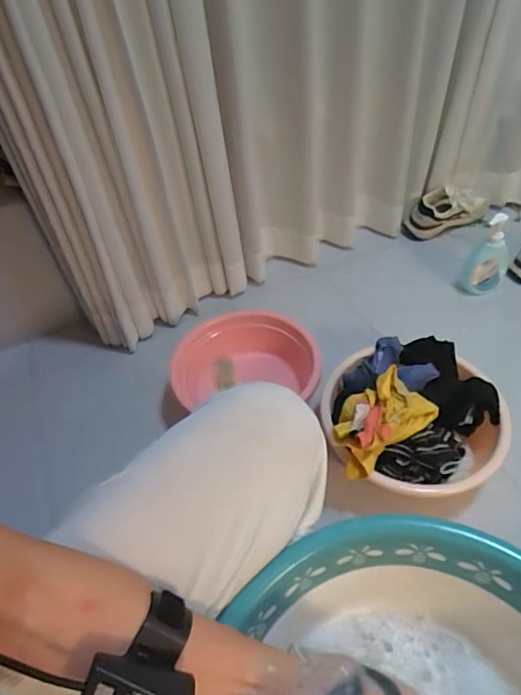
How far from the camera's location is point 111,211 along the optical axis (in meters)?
1.029

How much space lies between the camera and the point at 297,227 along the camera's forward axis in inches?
48.31

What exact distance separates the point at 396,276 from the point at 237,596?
42.89 inches

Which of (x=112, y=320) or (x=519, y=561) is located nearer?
(x=519, y=561)

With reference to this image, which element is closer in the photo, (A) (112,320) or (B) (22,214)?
(B) (22,214)

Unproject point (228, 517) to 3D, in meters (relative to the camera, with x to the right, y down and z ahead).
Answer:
(-0.028, 0.146, 0.400)

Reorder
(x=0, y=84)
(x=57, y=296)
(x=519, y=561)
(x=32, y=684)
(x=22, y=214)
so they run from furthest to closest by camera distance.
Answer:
(x=57, y=296)
(x=22, y=214)
(x=0, y=84)
(x=519, y=561)
(x=32, y=684)

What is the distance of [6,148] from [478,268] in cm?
106.0

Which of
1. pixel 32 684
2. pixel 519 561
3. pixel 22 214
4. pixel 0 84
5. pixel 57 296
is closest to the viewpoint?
pixel 32 684

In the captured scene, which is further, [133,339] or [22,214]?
[133,339]

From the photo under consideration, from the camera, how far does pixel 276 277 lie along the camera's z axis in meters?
1.302

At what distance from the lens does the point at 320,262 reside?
1.326 metres

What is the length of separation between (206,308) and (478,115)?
0.995m

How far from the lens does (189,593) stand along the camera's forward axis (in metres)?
0.383

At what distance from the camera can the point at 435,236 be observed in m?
1.358

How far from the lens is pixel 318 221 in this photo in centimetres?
142.7

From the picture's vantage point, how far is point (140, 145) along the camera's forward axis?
3.119 feet

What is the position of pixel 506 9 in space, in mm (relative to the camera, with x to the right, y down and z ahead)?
(639, -876, 1208)

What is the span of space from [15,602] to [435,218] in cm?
133.2

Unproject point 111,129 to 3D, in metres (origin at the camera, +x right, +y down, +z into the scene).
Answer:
(-0.292, -0.427, 0.912)

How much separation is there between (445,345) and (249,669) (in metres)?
0.722

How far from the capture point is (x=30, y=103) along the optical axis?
2.619 feet

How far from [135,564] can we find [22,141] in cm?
80.3
